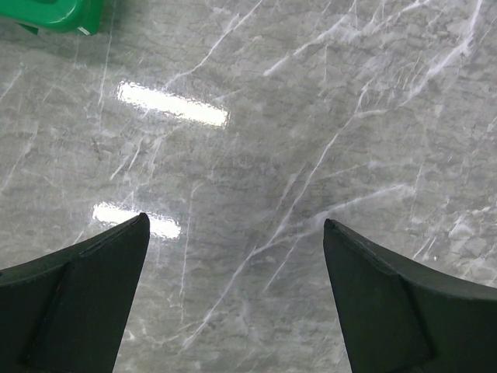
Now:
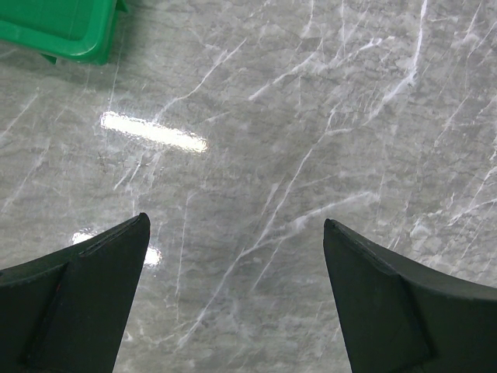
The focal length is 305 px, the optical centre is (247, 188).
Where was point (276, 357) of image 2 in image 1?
[288, 362]
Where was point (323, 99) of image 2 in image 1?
[353, 74]
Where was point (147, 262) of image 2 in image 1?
[148, 259]
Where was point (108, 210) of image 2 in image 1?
[104, 202]
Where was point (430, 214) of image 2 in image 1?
[475, 212]
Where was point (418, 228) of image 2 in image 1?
[460, 227]
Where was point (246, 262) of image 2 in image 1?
[258, 261]
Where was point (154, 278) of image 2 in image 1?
[156, 276]
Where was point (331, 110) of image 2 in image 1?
[363, 87]
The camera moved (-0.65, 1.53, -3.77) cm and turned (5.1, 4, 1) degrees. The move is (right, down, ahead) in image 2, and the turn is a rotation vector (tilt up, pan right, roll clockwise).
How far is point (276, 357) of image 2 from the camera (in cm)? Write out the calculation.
In image 1: (288, 362)
Lens distortion: small
Corrected for the turn = (288, 362) rotated by (-5.1, -4, -1) degrees = (272, 398)
Parallax in y = 398 − 357 = 41 px
Pixels from centre = 398 − 188 = 210 px
Depth = (focal length × move down − pixels from centre × move ahead) / parallax = (305 × 1.53 − 210 × (-3.77)) / 41 = (466.65 − (-791.7)) / 41 = 1258.35 / 41 = 30.7 cm
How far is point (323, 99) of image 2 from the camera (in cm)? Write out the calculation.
In image 1: (353, 74)
Lens distortion: small
Corrected for the turn = (353, 74) rotated by (-5.1, -4, -1) degrees = (325, 104)
Parallax in y = 104 − 99 = 5 px, too small to triangulate
Depth by eye ≈ 30.3 cm
